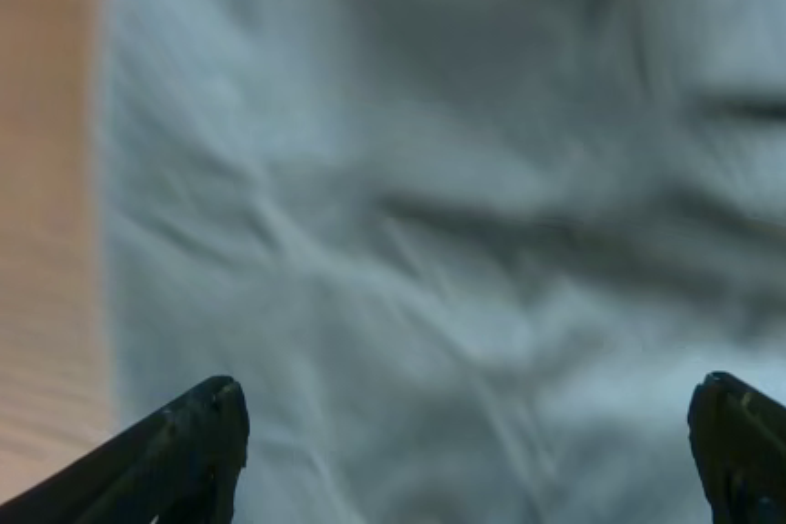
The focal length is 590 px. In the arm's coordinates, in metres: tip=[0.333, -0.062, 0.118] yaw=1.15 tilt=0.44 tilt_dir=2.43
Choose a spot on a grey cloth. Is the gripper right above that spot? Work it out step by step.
Grey cloth: at (573, 134)
Spot straight below the gripper: (424, 273)
Error right in the picture: about 0.056 m
Error up in the picture: about 0.053 m
Picture right, in the arm's axes = (cos(yaw), sin(yaw)) = (cos(1.15), sin(1.15)) = (0.408, 0.913)
Picture up, in the arm's axes = (-sin(yaw), cos(yaw)) = (-0.913, 0.408)
Move = error right * picture right + error up * picture up = 0.056 * (0.408, 0.913) + 0.053 * (-0.913, 0.408) = (-0.026, 0.073) m
Target = tip + move = (0.333, -0.062) + (-0.026, 0.073) = (0.307, 0.011) m
Distance to move = sqrt((-0.026)^2 + 0.073^2) = 0.077 m
Lined up (within 0.02 m)? 0.077 >= 0.02, so no
